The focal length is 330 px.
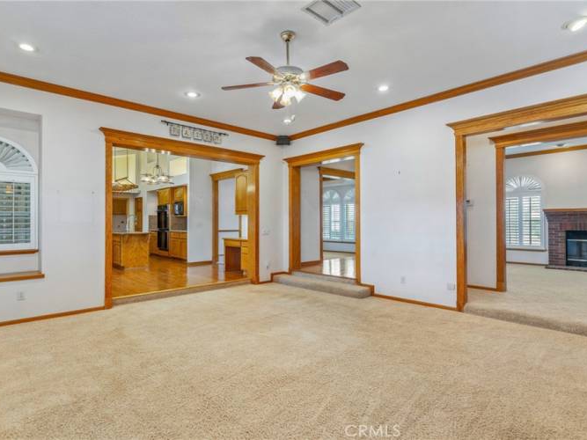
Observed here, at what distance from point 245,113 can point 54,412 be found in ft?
15.3

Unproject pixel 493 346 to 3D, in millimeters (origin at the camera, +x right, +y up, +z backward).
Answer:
(2014, -1281, -3437)

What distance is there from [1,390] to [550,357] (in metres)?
4.67

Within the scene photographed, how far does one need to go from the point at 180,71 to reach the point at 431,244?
4210 mm

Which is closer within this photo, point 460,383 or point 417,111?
point 460,383

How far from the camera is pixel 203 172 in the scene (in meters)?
9.20

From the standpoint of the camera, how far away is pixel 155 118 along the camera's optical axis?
5161 mm

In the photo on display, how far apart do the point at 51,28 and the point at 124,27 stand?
705mm

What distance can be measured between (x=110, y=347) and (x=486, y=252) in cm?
594

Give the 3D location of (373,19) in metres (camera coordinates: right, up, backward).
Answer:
(0.73, 1.84, -3.04)

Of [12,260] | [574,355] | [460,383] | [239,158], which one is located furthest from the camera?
[239,158]

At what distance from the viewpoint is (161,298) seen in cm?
524

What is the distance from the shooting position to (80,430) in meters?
1.91

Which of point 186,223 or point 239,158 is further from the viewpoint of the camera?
point 186,223

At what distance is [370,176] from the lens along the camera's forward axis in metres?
5.71

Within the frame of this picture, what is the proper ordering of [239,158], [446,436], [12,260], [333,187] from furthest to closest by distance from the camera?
[333,187] > [239,158] > [12,260] > [446,436]

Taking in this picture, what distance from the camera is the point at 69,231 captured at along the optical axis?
14.0 feet

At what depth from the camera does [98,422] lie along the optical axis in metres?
1.99

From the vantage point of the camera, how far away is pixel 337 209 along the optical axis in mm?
13040

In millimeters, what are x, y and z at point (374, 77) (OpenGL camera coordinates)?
(1023, 1829, -4237)

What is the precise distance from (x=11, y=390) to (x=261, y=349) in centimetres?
202

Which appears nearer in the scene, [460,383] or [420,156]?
[460,383]

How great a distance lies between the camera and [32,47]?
128 inches
